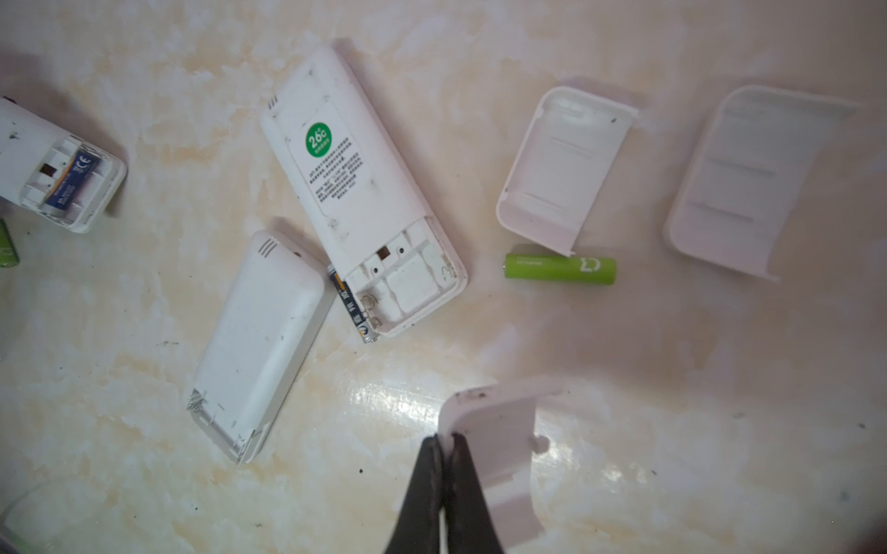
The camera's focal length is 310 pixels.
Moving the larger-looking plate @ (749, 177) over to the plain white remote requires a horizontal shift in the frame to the left.
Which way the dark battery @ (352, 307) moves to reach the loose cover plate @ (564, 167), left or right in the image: right.
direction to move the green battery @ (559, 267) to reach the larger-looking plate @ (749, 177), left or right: right
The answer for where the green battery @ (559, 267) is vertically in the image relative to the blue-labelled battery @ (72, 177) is down.
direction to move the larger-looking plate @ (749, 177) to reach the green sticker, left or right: left
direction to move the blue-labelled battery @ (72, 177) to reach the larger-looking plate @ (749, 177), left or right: right
